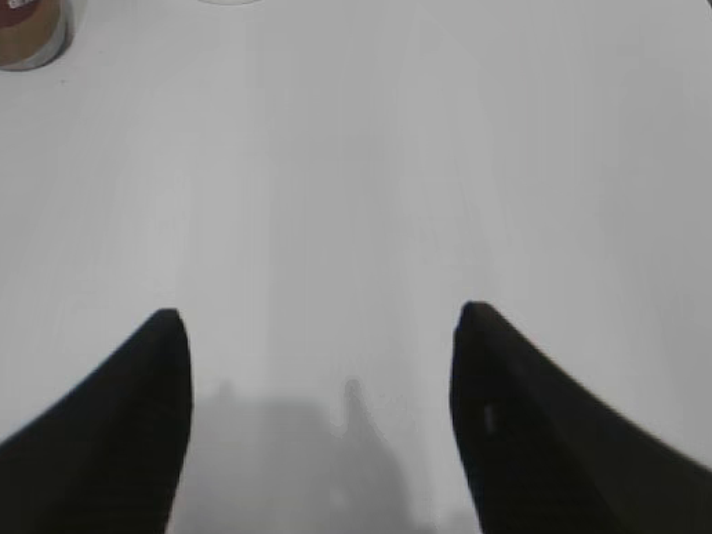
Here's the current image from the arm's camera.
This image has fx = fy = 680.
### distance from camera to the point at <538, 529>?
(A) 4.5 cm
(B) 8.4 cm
(B)

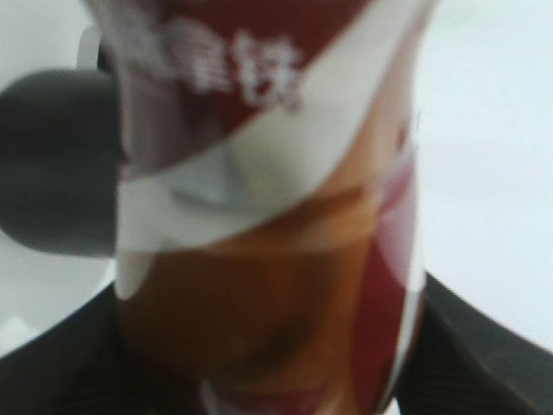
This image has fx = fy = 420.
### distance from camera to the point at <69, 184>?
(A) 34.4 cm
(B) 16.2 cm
(B)

